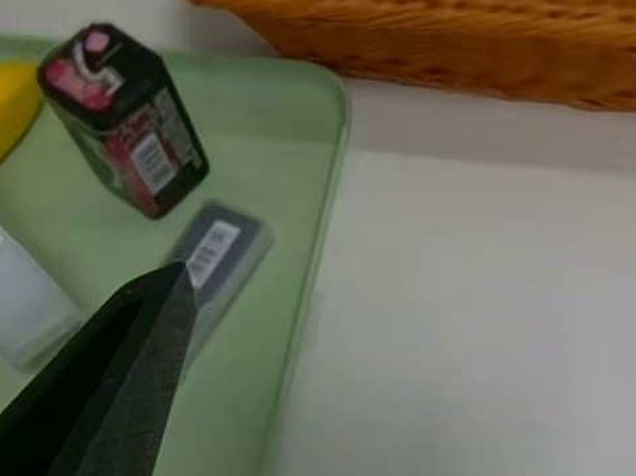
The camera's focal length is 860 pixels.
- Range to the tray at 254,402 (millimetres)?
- 376 mm.
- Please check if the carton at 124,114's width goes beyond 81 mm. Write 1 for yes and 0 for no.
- 0
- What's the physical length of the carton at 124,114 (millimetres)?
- 84 mm.
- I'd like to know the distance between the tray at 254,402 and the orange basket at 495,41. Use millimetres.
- 196 mm.
